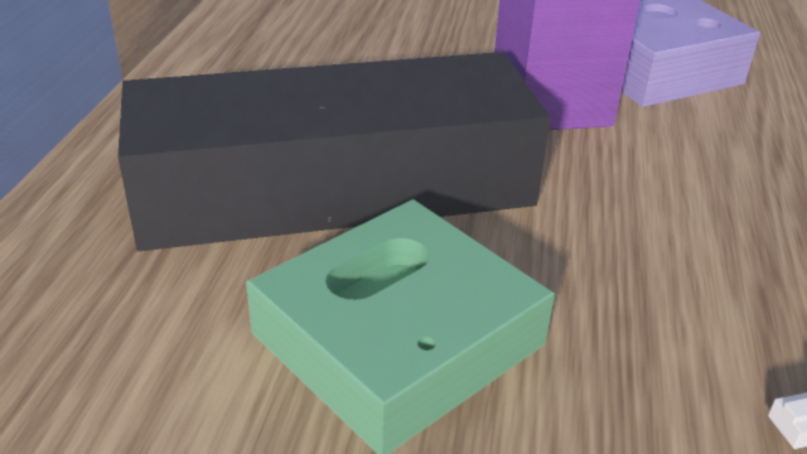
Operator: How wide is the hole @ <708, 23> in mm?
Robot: 11 millimeters.
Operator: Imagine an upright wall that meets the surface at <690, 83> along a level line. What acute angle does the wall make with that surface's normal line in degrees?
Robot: 90 deg.
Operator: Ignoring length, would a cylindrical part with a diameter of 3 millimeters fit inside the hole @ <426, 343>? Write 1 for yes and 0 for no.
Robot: 1
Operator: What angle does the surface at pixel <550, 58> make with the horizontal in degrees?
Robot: 90 deg.
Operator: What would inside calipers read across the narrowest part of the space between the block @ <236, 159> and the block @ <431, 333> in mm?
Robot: 16 millimeters.
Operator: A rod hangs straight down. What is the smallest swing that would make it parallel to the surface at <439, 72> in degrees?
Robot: 90 deg.
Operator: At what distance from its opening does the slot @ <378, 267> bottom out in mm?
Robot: 11 millimeters.
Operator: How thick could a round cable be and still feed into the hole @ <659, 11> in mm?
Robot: 17 millimeters.
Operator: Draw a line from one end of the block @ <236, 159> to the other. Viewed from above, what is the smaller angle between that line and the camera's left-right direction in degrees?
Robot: 13 deg.
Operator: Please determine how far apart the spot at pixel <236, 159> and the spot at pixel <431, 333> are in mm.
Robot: 92 millimeters.
